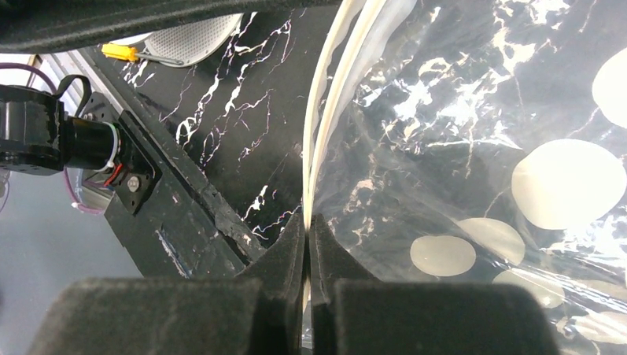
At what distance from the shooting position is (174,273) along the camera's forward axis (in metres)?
0.373

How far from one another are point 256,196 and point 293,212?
0.145 ft

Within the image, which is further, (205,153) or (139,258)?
(139,258)

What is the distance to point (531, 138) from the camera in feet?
0.712

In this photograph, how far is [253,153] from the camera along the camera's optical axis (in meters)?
0.331

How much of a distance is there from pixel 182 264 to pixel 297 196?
165mm

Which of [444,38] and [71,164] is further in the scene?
[71,164]

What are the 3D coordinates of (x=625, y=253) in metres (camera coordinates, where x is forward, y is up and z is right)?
(0.191, -0.042, 0.175)

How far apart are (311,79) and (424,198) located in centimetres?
14.3

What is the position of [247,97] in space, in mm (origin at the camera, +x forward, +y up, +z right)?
(340, 80, -66)

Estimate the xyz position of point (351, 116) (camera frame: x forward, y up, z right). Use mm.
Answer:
(279, 50, 31)

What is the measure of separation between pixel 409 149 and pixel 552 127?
0.294ft

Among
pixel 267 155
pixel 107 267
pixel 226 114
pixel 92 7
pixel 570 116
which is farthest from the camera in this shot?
pixel 107 267

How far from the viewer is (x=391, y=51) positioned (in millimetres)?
266

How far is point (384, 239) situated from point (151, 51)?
366mm

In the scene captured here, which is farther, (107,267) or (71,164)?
(107,267)

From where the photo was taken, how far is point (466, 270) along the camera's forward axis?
0.756ft

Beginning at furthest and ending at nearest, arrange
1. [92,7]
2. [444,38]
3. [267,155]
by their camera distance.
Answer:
[267,155]
[444,38]
[92,7]

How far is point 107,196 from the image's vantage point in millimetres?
454

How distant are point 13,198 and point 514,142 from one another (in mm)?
769

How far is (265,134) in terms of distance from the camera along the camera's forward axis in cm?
32.5

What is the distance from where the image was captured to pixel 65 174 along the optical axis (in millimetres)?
506

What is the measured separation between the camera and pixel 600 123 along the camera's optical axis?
0.200m
